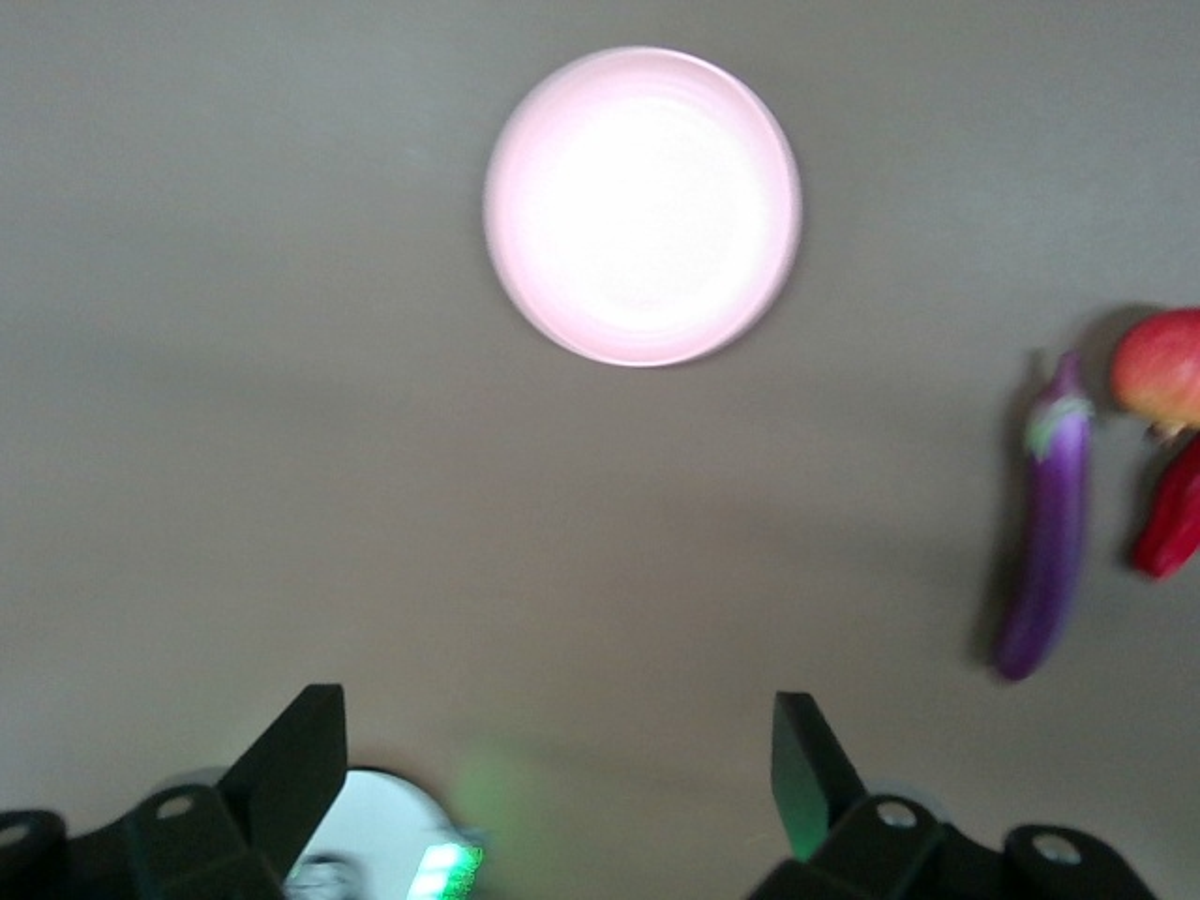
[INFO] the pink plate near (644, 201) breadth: 8.0 inches
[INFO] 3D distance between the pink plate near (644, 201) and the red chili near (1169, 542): 17.2 inches
